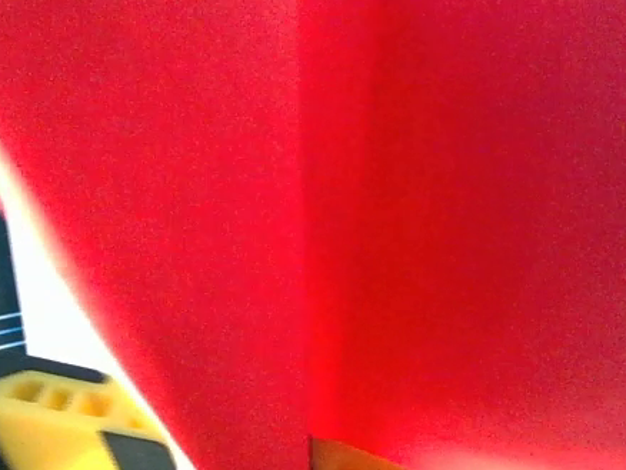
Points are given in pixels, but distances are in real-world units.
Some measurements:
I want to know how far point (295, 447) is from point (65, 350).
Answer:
Approximately 47.5 cm
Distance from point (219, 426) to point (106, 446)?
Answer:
Approximately 12.9 cm
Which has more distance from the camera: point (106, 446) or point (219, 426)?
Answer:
Point (106, 446)
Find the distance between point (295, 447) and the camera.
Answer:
Approximately 6.5 cm
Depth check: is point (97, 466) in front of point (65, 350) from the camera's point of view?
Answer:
Yep
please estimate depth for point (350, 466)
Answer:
Approximately 7.8 cm
